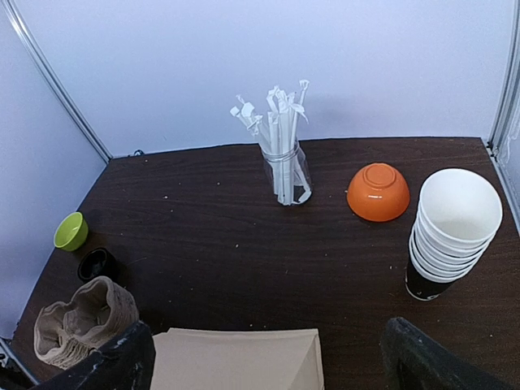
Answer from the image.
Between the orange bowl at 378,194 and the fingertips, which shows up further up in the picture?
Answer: The orange bowl at 378,194 is further up in the picture.
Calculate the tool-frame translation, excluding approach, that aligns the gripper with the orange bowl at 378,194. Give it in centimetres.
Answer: It's 18.6 cm to the right and 8.4 cm down.
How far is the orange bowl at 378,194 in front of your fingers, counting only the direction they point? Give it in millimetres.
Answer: 327 mm.
